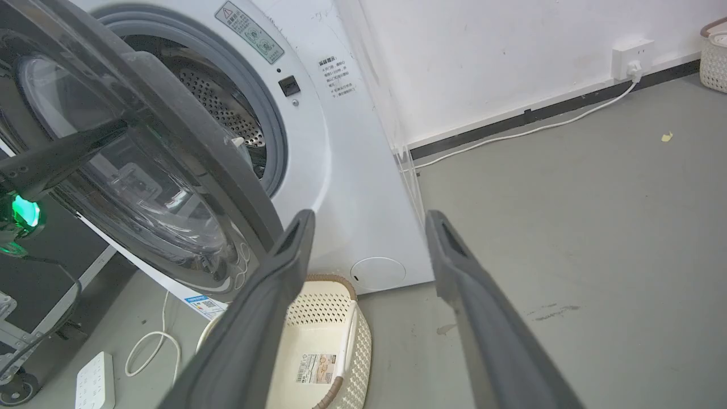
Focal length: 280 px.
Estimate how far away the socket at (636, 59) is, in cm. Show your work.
Real size ≈ 11.0 cm
Edge pixels: (611, 59), (652, 59)
Size in pixels = 652 − 611 = 41 px
Depth = focal length × real size ÷ size in pixels = 280 × 11.0 ÷ 41 = 75.1 cm
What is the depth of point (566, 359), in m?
0.425
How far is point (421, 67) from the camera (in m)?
0.826
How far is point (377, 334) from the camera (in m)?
0.575
